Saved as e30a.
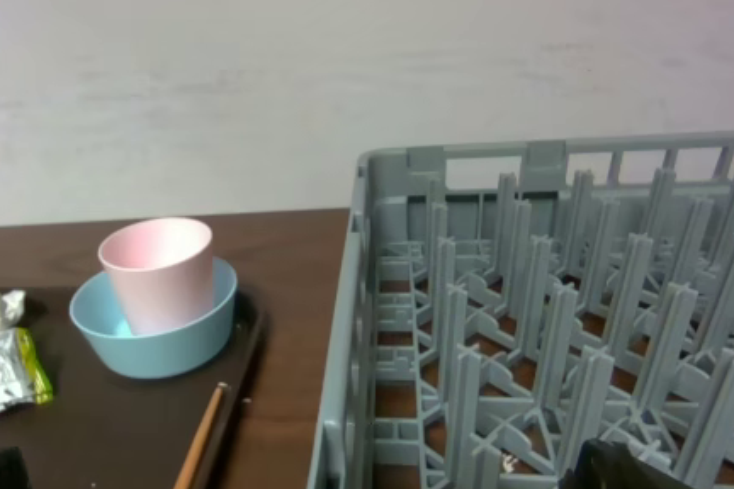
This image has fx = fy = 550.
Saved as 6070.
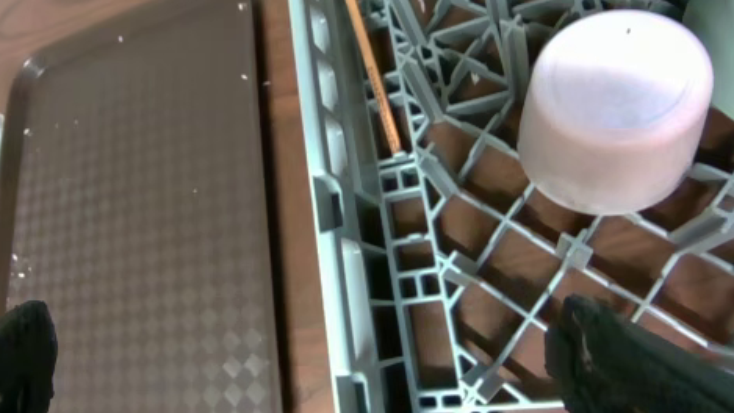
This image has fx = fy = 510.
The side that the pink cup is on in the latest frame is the right.
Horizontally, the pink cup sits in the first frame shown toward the left.
